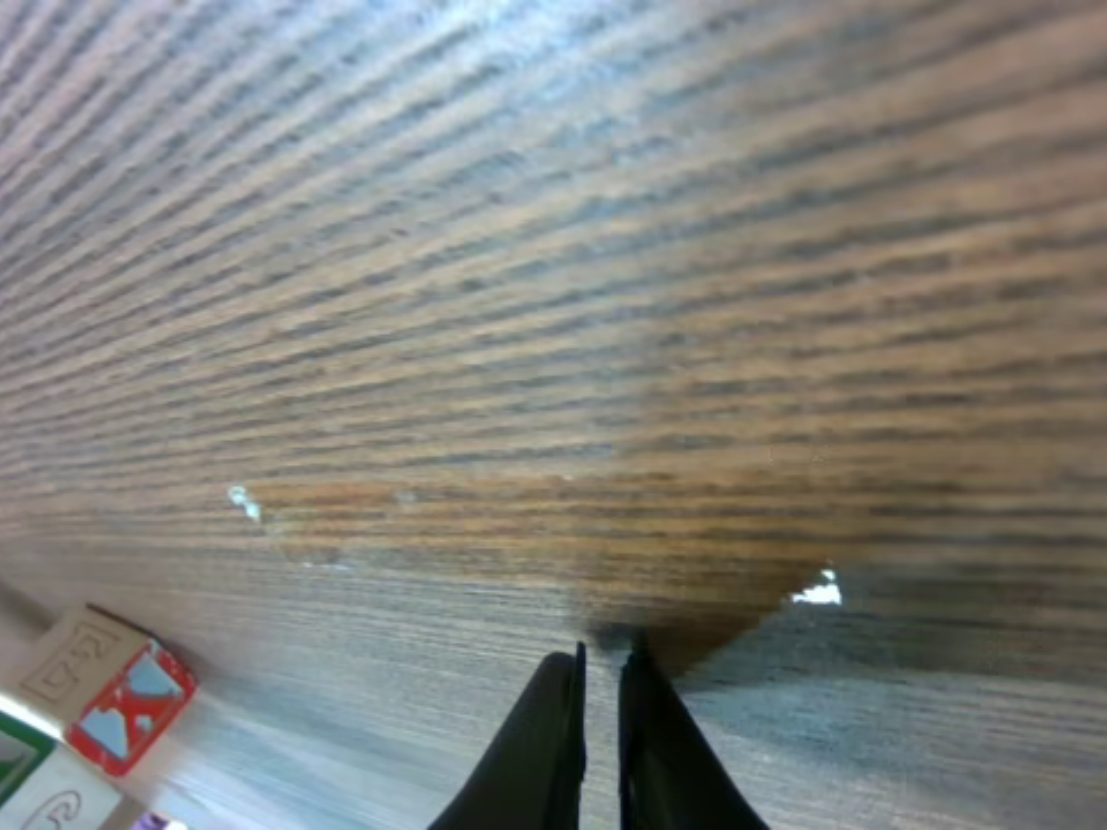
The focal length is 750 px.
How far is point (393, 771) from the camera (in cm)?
19.1
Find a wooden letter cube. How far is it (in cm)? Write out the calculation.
Location: (95, 688)
Edge pixels: (37, 641), (153, 740)
Apparent span = √((153 - 37)² + (740 - 641)²) = 153 px
Actual span ≈ 4.1 cm
Depth = focal length × actual span / apparent span = 750 × 4.1 / 153 = 20.1 cm
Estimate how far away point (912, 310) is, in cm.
4.8
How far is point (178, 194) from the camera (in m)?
0.071
